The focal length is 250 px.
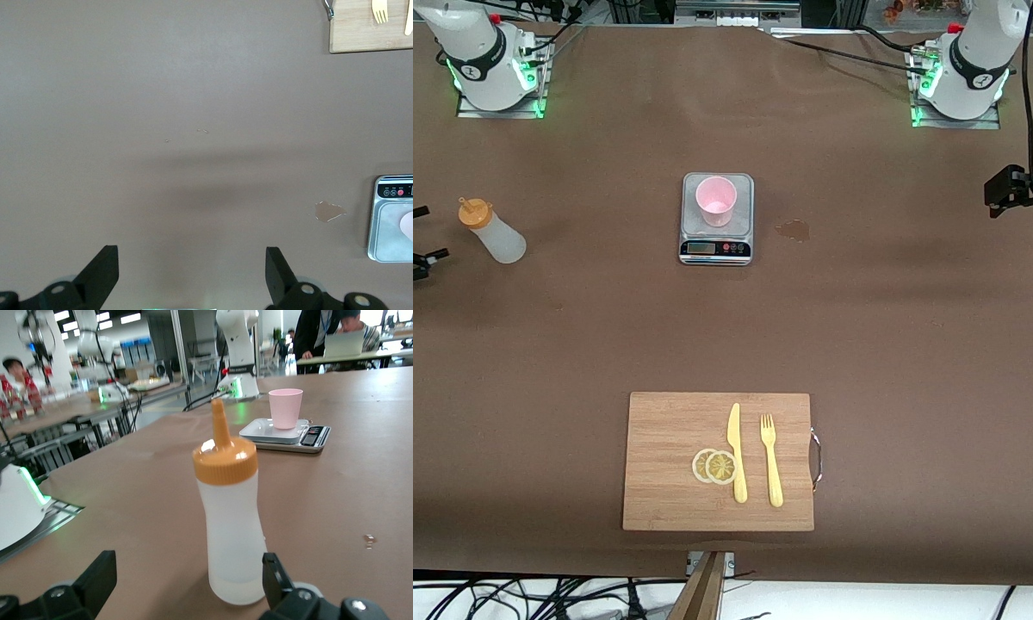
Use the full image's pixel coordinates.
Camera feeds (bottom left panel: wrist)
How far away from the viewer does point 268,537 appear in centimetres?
33.2

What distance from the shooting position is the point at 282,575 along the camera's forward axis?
0.119 meters

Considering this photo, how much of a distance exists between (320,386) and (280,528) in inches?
42.13

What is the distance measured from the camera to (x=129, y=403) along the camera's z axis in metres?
1.599

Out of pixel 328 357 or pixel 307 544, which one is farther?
pixel 328 357

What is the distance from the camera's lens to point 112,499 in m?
0.478

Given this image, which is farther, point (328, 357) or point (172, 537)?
point (328, 357)

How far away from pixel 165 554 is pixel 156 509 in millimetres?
113

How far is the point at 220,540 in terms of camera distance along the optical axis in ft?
0.693

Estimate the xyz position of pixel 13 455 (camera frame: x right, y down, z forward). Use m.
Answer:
(-0.897, -0.051, 1.137)

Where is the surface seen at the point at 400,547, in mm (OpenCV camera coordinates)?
(225, 95, 289)

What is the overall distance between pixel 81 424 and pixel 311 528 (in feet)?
4.588

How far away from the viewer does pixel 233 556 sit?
21.7cm

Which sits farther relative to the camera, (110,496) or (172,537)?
(110,496)

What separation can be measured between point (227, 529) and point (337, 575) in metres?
0.155

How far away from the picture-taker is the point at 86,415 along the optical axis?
1.379 m

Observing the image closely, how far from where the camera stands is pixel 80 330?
58.48 inches
